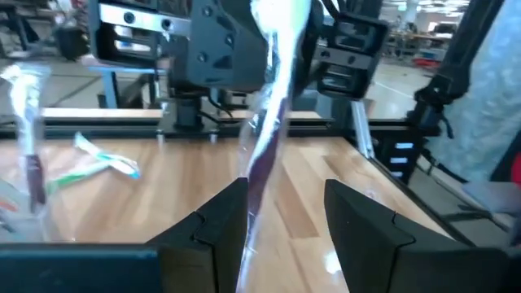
Which horizontal and vertical shift centers the end effector on the wrapped toothbrush @ <273, 107>? [centimetres]
left by 0.6 and up by 3.6
